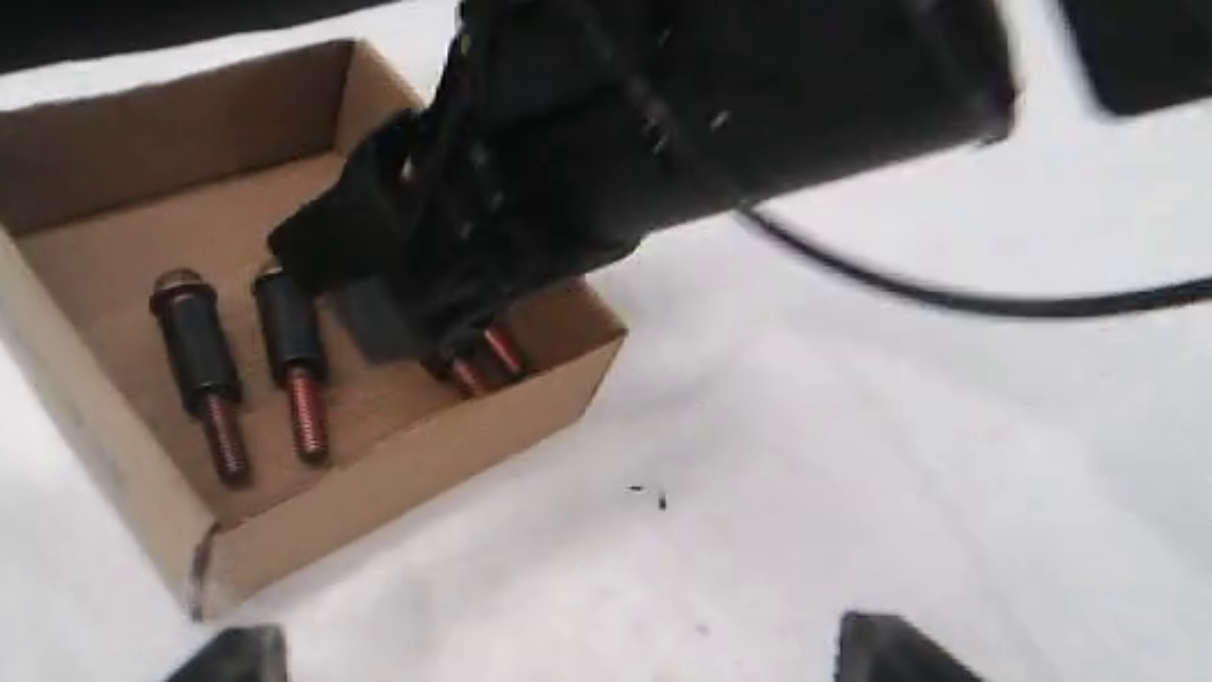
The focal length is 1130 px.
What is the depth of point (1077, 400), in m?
0.480
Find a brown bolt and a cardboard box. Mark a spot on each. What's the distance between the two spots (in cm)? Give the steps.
Brown bolt: pixel (184, 301), depth ≈ 36.7 cm
Cardboard box: pixel (67, 203), depth ≈ 38.2 cm
Difference in the image plane ≈ 5.5 cm
Depth difference = 38.2 − 36.7 = 1.5 cm
Total distance = √(difference in the image plane² + depth difference²) = √(5.5² + 1.5²) = 5.7 cm
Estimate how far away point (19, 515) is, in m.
0.319
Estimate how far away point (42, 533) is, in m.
0.318
